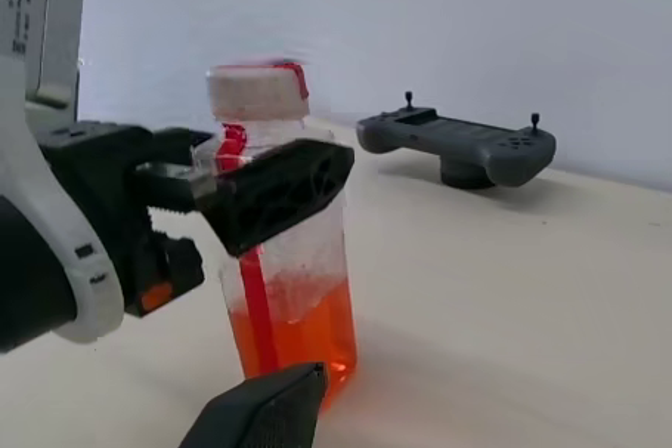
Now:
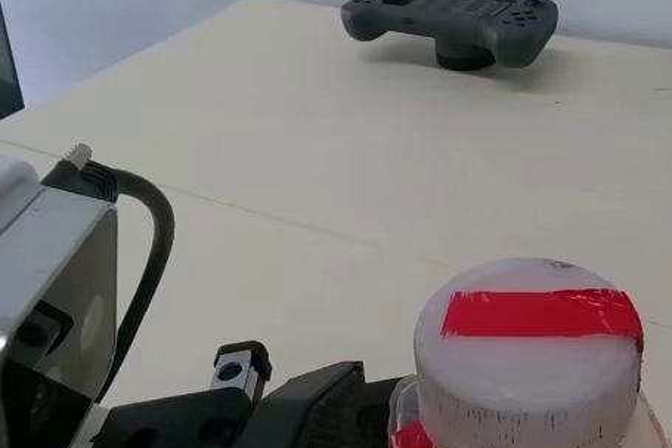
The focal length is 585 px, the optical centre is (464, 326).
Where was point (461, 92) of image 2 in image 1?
[454, 205]
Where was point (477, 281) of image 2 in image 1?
moved
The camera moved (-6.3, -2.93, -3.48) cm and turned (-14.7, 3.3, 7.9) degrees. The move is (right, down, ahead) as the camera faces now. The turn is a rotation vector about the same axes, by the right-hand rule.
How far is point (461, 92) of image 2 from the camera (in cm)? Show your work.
In image 1: (454, 205)
Lens distortion: small
Corrected for the turn = (454, 205) rotated by (14.7, -3.3, -7.9) degrees = (388, 41)
Parallax in x = 388 − 461 = -73 px
Pixels from centre = 388 − 464 = -76 px
Depth = (focal length × move right − pixels from centre × move ahead) ÷ parallax = (585 × (-6.3) − (-76) × (-3.48)) ÷ (-73) = (-3685.5 − 264.48) ÷ (-73) = -3949.98 ÷ (-73) = 54.1 cm
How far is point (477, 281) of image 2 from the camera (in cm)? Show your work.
In image 1: it moved, so can't triangulate
Estimated depth ≈ 10.5 cm
